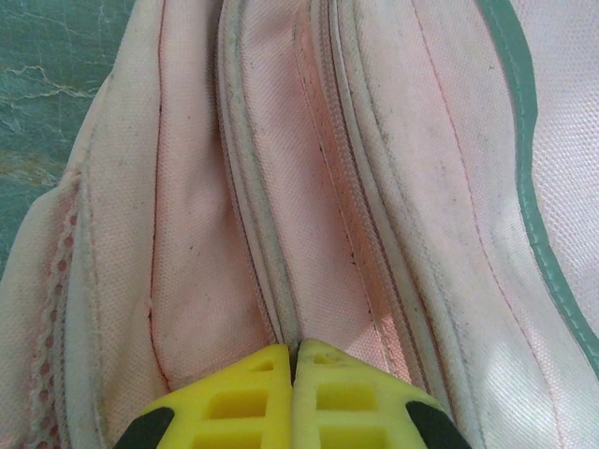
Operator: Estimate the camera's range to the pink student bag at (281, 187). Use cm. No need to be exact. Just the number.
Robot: 10
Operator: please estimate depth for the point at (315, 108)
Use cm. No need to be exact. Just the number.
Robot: 11
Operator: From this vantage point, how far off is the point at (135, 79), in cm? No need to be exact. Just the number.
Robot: 9
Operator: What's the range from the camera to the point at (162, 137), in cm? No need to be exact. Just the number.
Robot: 10
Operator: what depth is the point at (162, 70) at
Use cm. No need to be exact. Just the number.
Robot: 10
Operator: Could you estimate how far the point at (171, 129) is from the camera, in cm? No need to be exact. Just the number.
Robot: 10
